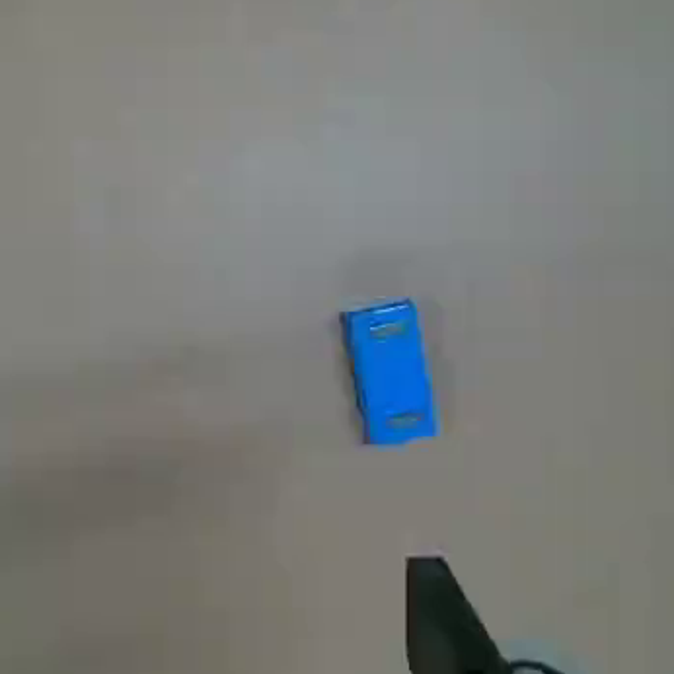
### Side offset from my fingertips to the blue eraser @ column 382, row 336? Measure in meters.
Roughly 0.12 m right for the blue eraser @ column 382, row 336.

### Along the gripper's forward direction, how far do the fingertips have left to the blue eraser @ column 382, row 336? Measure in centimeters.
43 cm in the pointing direction.

